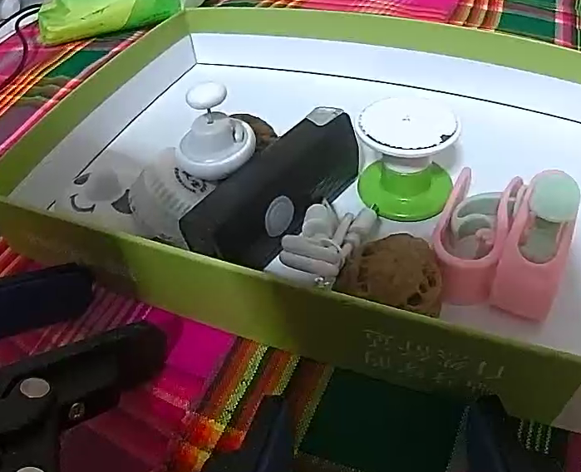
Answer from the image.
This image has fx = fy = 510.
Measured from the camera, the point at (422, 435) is 12 centimetres away.
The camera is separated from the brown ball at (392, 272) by 12 centimetres.
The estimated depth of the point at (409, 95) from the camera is 22 centimetres.
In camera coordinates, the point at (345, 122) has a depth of 17 centimetres.
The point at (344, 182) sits 18 centimetres from the camera.
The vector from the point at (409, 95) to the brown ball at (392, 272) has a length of 12 centimetres.
